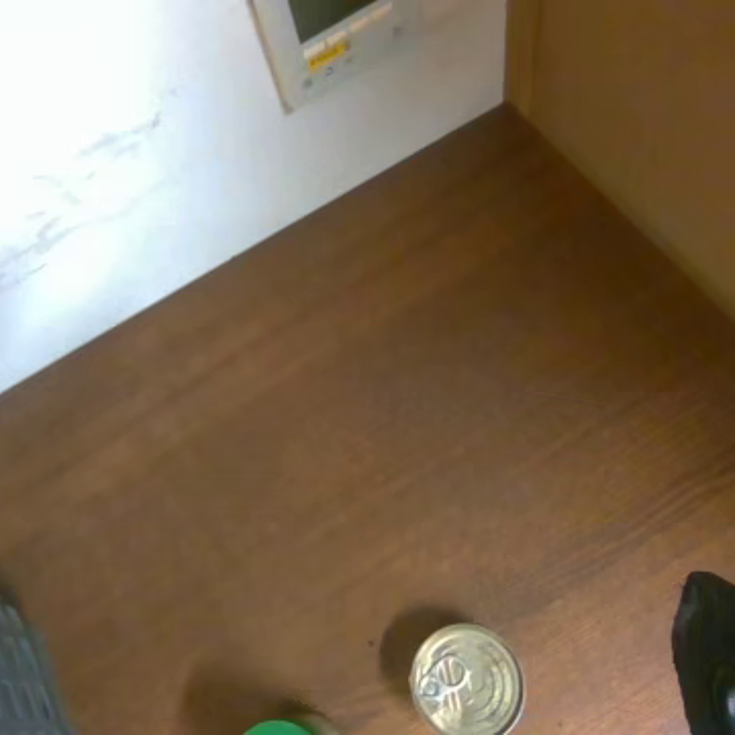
Operator: How much should the hand move in the plane normal to the approach direction to point right at the can @ x=468, y=676?
Robot: right 3.4 inches, down 11.9 inches
Operator: By how much should the gripper move forward to bring its tips level with the can @ x=468, y=676?
Robot: 9.7 inches
